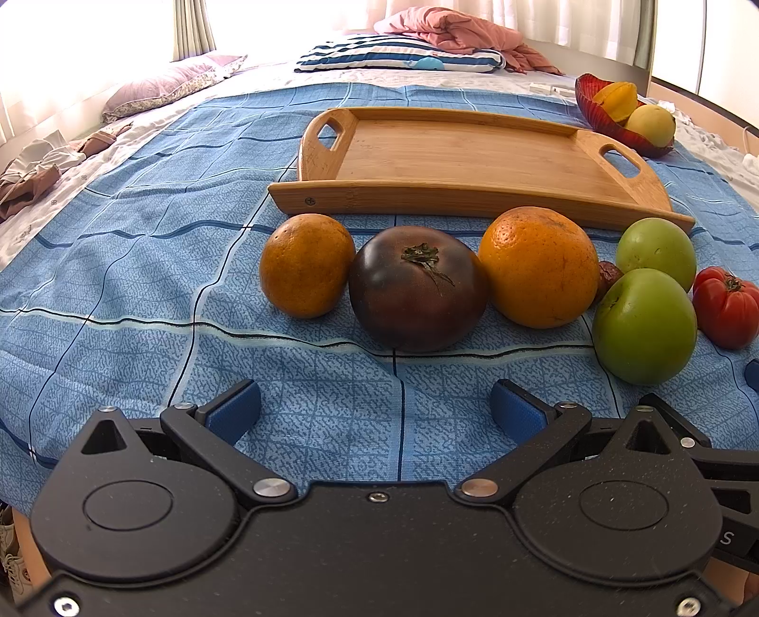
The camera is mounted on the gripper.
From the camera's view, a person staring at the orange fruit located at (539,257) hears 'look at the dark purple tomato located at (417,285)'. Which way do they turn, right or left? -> Left
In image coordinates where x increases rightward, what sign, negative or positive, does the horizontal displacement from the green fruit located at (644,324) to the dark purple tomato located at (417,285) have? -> Negative
